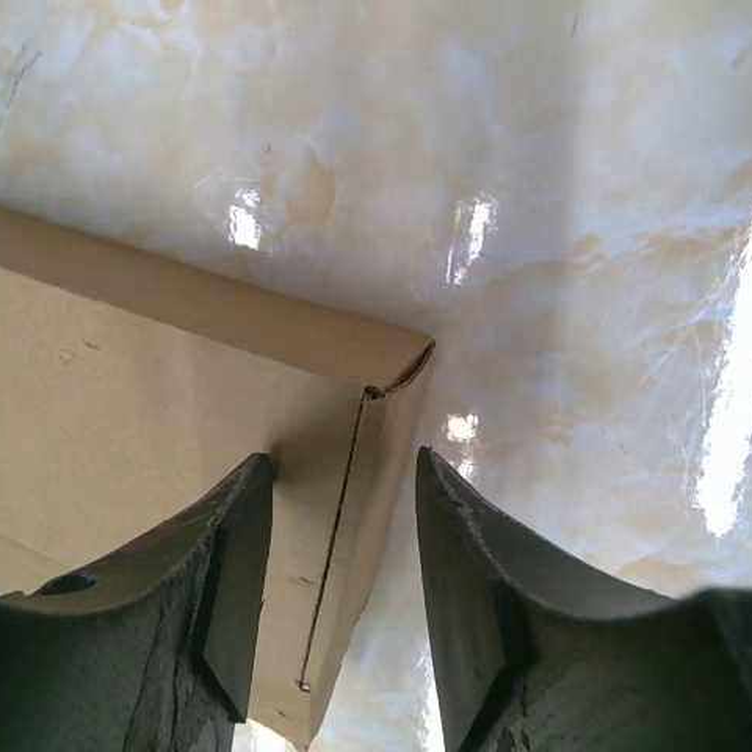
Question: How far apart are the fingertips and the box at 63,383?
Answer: 8.2 centimeters

